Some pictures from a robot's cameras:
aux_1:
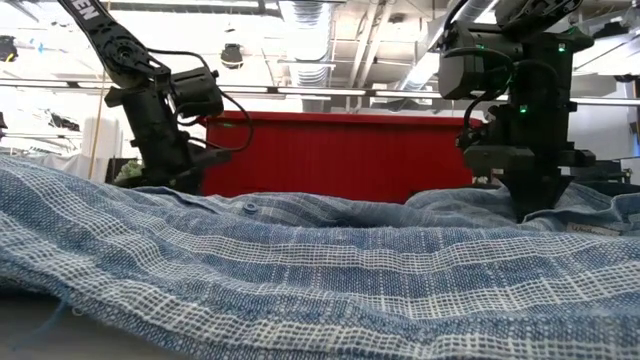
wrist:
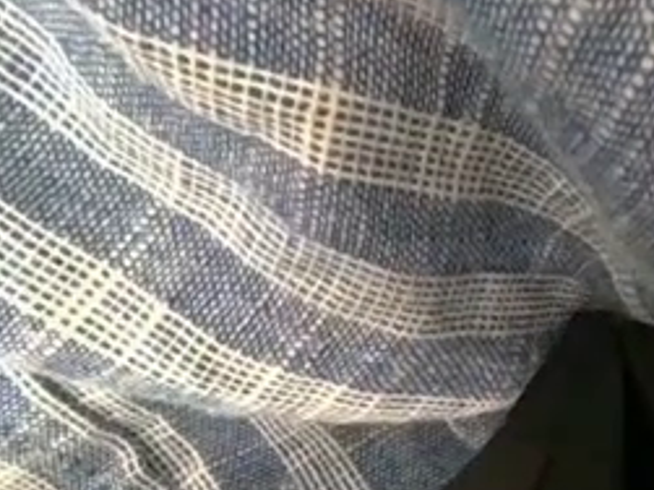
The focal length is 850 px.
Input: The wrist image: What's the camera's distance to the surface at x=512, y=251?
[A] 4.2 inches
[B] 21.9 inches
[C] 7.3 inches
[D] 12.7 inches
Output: A
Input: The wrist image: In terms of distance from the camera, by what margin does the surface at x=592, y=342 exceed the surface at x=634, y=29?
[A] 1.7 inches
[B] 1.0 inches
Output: B
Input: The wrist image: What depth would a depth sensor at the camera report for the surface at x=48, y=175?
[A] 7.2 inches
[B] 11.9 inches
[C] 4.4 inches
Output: C
